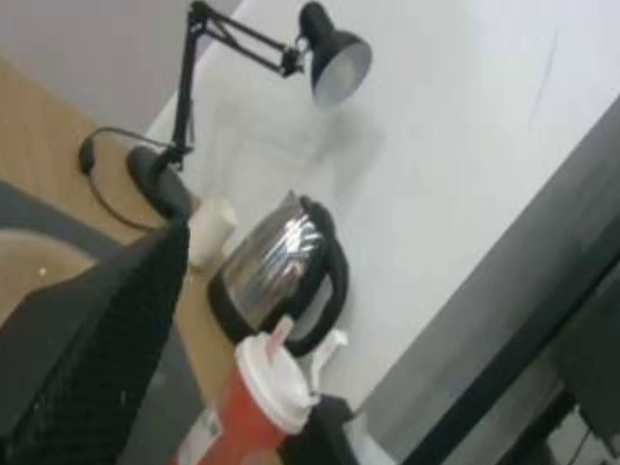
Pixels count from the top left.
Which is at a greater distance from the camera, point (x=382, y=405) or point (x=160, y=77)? Point (x=160, y=77).
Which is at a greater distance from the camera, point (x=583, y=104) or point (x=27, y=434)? Point (x=583, y=104).
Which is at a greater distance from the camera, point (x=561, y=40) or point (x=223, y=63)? Point (x=223, y=63).
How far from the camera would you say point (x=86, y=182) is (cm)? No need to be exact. 90 centimetres.
